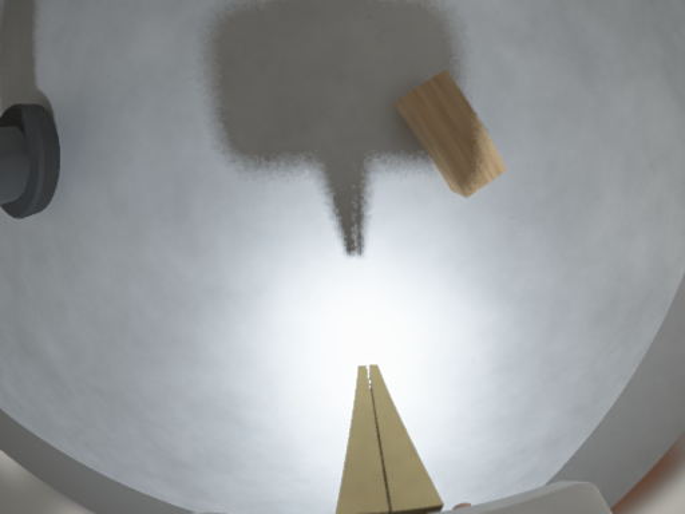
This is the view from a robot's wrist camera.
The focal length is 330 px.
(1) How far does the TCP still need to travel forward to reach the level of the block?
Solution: 0.027 metres
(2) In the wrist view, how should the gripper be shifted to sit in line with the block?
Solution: 0.040 metres to the right and 0.110 metres up
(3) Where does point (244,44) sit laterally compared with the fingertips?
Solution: 0.067 metres to the left
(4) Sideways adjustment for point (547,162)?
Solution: 0.117 metres to the right
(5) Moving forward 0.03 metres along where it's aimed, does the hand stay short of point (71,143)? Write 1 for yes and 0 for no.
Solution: 1
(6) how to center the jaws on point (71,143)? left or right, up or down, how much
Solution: 0.203 metres to the left and 0.124 metres up
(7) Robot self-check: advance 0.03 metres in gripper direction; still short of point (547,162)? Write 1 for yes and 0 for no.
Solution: 1
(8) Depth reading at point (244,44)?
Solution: 0.149 metres
